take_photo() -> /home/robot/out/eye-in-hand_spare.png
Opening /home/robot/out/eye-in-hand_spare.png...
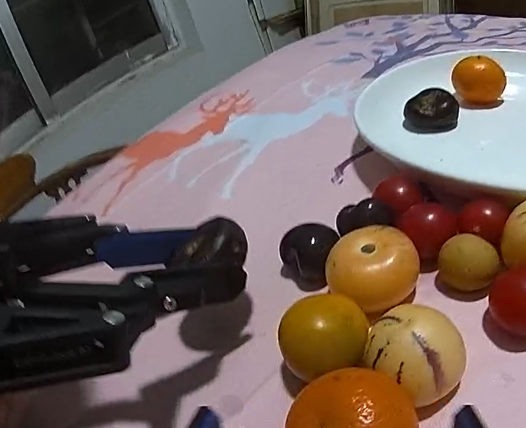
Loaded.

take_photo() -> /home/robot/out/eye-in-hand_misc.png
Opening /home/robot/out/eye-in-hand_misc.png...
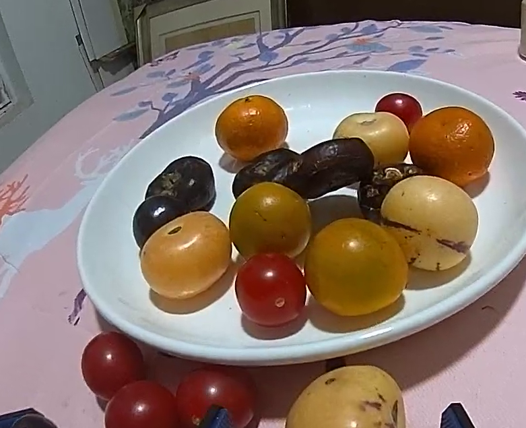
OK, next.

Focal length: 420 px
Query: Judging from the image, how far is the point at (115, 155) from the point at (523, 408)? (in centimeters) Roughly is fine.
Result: 38 cm
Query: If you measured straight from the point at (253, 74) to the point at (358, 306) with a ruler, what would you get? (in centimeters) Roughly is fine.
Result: 39 cm
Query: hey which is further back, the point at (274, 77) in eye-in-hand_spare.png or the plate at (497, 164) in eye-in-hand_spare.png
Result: The point at (274, 77) in eye-in-hand_spare.png
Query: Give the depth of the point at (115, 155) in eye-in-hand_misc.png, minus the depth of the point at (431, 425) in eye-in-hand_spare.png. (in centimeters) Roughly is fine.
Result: 25 cm
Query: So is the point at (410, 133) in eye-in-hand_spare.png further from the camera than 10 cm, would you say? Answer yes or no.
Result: Yes
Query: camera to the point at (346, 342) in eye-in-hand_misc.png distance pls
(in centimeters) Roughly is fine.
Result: 12 cm
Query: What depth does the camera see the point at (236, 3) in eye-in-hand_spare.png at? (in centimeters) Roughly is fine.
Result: 152 cm
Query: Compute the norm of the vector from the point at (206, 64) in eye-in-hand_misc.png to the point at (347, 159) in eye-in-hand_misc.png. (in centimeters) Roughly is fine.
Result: 46 cm
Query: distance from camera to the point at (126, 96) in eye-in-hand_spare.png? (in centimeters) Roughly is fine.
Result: 135 cm
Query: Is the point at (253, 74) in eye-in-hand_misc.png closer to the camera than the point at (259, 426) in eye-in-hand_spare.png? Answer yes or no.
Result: No
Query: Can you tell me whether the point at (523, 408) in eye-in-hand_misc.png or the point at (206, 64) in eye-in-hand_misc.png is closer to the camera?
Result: The point at (523, 408) in eye-in-hand_misc.png
